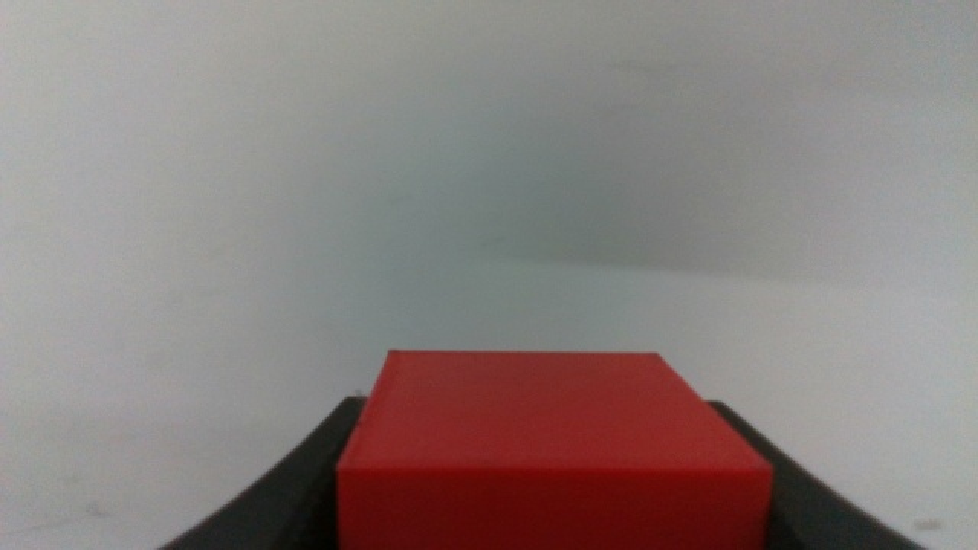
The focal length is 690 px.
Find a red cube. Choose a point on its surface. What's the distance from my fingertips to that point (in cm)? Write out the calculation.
Where the fingertips would meet: at (528, 457), depth ≈ 11.9 cm
Red cube: at (535, 451), depth ≈ 8.9 cm
Forward = object depth - fingertip depth = 8.9 - 11.9 = -3.0 cm
Right of the fingertips ≈ -0.1 cm
Down from the fingertips ≈ -0.9 cm
Distance = √(forward² + right² + down²) = √((-3.0)² + (-0.1)² + (-0.9)²) = 3.1 cm
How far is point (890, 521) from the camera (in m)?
0.209
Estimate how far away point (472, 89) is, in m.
0.205
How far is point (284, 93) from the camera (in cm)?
20.2
